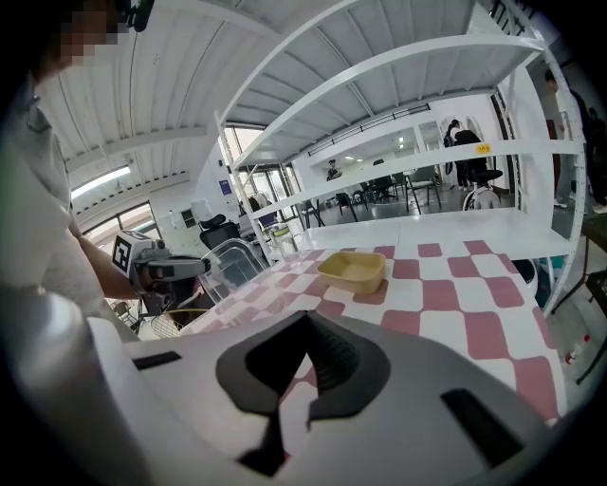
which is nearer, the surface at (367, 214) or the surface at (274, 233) the surface at (274, 233)
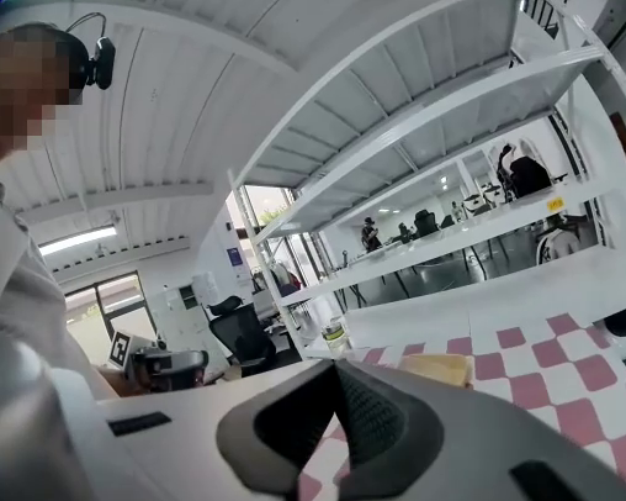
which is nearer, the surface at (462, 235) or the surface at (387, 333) the surface at (462, 235)
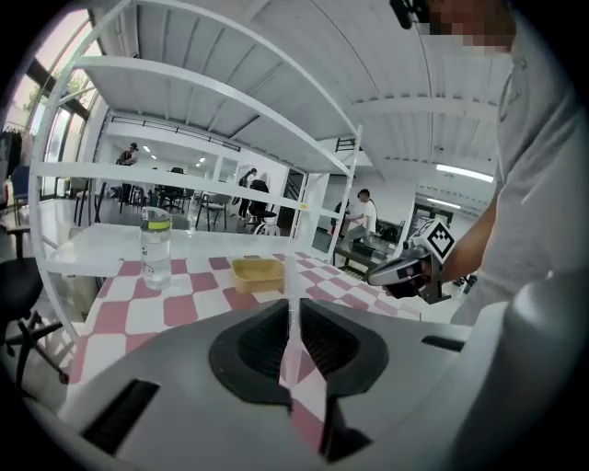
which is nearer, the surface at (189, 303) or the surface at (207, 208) the surface at (189, 303)
